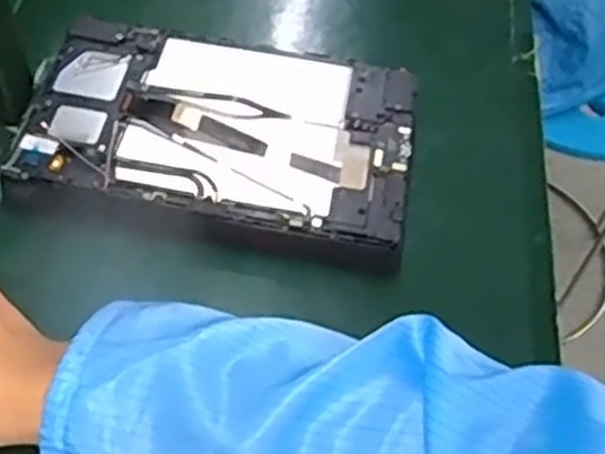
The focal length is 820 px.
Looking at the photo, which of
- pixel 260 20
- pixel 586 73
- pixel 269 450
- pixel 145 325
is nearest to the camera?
pixel 269 450

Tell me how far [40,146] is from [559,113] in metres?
0.605

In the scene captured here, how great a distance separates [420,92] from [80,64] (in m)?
0.227

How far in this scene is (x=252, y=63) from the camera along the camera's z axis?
0.559 meters

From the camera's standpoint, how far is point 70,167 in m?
0.491

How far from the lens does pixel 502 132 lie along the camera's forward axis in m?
0.551

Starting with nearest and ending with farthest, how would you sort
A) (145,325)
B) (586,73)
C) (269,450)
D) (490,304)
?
1. (269,450)
2. (145,325)
3. (490,304)
4. (586,73)

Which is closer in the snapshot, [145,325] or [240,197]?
[145,325]

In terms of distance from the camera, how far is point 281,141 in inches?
20.33

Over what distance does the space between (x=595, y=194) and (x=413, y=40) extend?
0.842 m

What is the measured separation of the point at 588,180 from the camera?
1343 mm

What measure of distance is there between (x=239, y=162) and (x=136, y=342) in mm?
154

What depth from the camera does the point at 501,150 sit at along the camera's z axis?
0.542 m

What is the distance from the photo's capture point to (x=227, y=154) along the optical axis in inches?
19.95

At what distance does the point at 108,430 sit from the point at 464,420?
0.159m

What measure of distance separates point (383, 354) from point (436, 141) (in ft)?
0.597

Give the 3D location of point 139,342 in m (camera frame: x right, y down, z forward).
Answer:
(-0.077, 0.055, 0.390)

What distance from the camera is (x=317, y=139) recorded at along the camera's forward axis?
52.1 cm

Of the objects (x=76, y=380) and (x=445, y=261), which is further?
(x=445, y=261)

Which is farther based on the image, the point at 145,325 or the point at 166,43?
the point at 166,43

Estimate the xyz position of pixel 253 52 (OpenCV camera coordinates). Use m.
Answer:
(-0.034, -0.119, 0.561)

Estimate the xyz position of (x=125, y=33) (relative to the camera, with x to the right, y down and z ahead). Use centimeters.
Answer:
(-12.0, -13.2, 55.8)

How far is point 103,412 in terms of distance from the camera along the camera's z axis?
14.74 inches
